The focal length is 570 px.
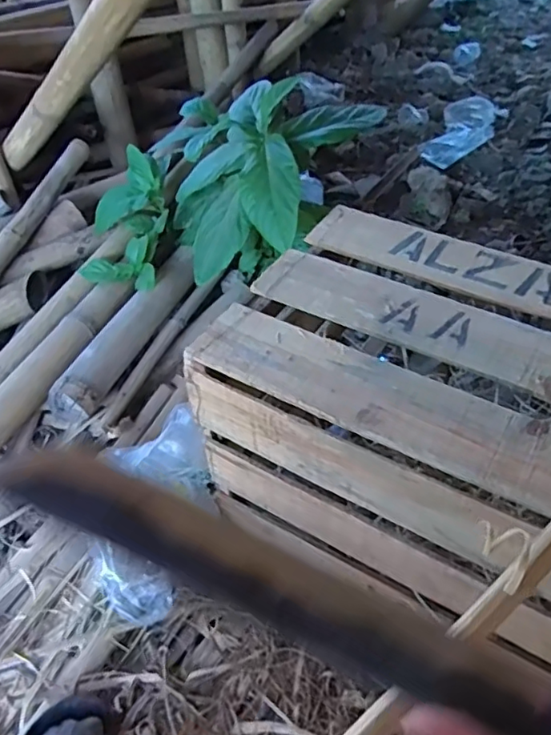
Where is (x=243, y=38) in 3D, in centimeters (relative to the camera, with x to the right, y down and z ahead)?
(-9.6, -97.4, 169.4)

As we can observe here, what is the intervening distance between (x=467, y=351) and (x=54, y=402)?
660 mm

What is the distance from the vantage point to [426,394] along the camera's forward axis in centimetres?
55.1

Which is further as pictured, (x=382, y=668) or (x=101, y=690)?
(x=101, y=690)

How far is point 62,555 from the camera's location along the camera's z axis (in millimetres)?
842

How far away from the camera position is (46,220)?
4.042 ft

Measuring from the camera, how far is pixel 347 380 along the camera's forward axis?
57.1 cm

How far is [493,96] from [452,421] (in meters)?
1.726

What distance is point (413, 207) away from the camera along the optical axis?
1472 mm

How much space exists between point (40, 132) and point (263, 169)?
47.9 centimetres

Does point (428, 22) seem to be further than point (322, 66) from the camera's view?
Yes

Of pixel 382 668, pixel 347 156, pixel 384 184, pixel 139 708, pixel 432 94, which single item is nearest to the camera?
pixel 382 668

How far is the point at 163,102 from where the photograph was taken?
169.4 centimetres

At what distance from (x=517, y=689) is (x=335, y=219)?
24.47 inches

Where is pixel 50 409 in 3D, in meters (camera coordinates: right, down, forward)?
(-0.367, 0.069, 0.938)

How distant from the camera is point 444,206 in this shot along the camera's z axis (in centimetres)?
144.7

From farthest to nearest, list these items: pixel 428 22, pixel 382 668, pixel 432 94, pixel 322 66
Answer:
pixel 428 22 → pixel 322 66 → pixel 432 94 → pixel 382 668

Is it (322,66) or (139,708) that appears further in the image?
(322,66)

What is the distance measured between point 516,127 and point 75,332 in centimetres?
143.5

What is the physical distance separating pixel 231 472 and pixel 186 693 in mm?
273

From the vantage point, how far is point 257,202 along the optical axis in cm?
100.6

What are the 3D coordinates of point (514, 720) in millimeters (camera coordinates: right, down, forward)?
(97, 144, 233)

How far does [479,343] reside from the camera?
59.2 centimetres
